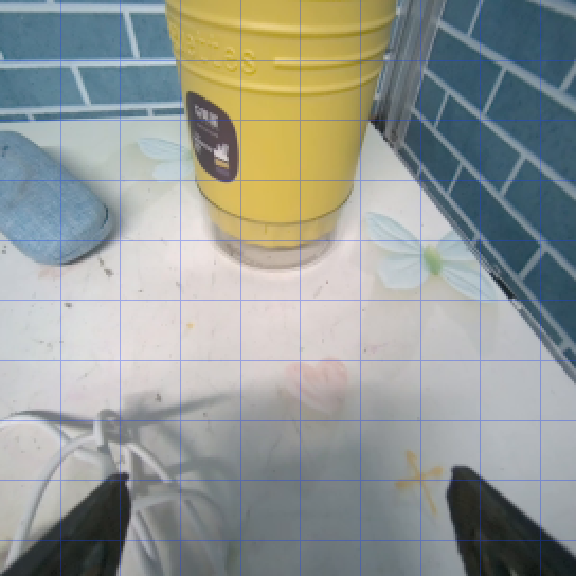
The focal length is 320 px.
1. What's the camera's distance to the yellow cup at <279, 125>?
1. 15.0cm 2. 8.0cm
1. 15.0cm
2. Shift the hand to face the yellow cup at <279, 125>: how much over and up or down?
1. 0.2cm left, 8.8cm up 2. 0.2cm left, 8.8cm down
1. 0.2cm left, 8.8cm up
